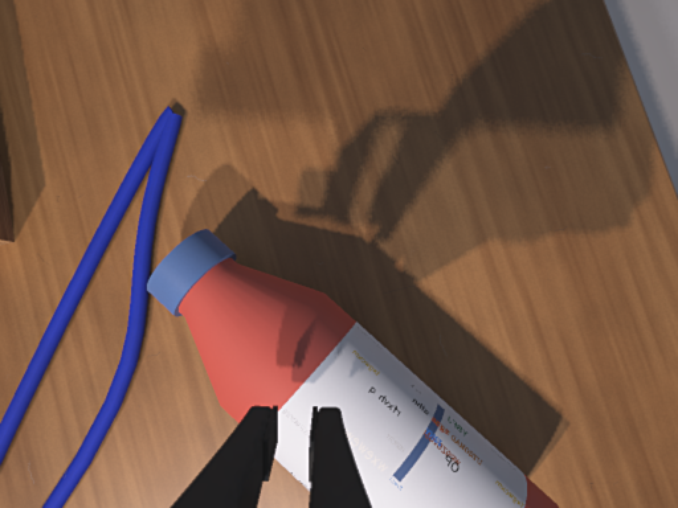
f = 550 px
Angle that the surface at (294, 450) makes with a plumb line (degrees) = 53
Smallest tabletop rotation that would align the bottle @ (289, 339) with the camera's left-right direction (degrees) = 42
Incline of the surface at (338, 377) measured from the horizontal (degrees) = 24
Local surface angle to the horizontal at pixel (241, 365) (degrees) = 28
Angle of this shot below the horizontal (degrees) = 84
